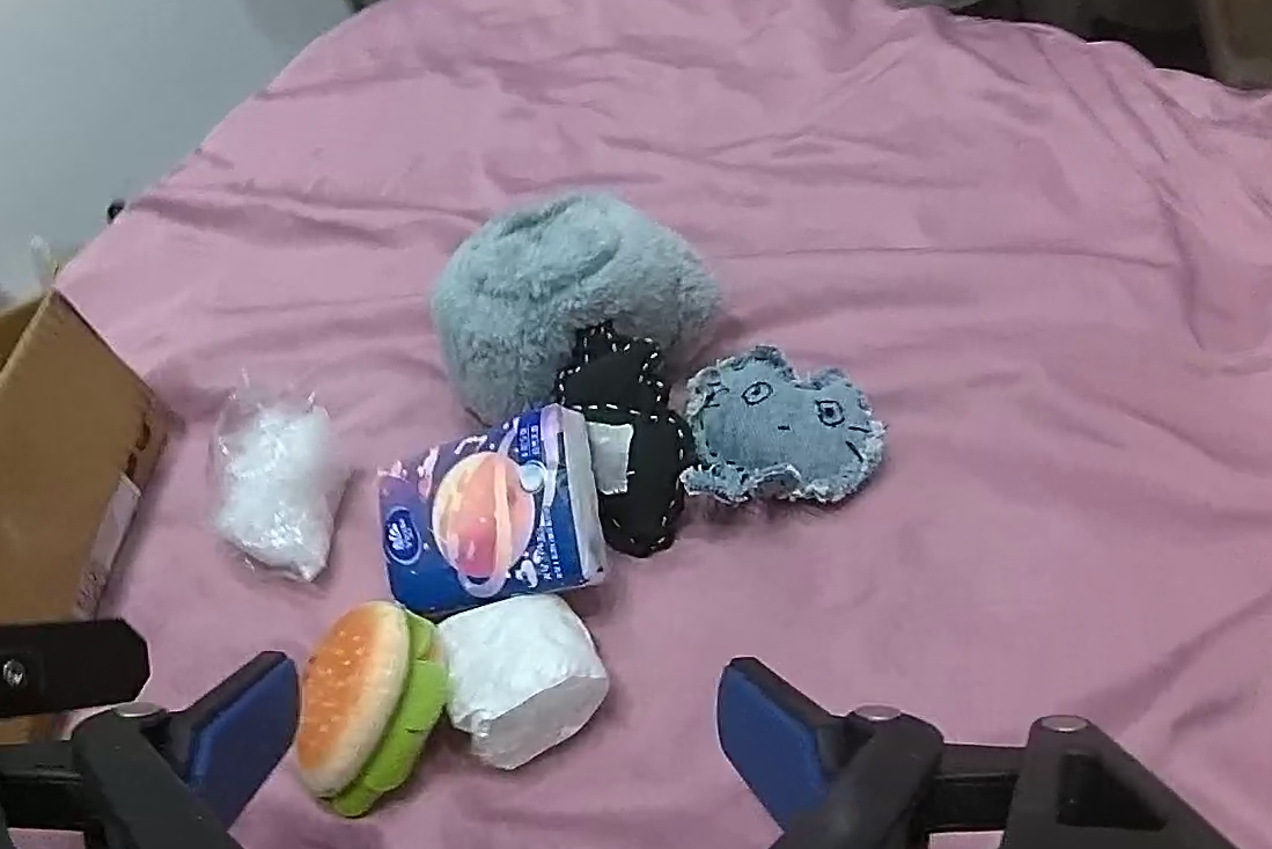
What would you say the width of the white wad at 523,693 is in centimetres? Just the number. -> 4.5
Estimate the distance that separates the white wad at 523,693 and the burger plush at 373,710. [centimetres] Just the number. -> 4.1
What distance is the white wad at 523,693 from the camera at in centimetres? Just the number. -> 22.2
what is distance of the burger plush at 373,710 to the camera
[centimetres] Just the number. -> 22.3
